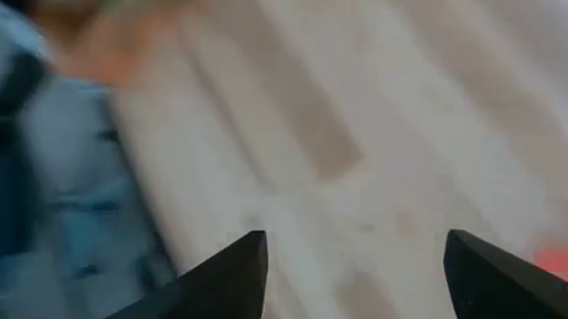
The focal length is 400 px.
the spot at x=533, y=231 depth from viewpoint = 25 cm
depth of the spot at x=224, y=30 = 43 cm
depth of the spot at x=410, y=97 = 31 cm
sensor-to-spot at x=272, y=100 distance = 38 cm
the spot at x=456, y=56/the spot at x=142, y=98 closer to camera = the spot at x=456, y=56
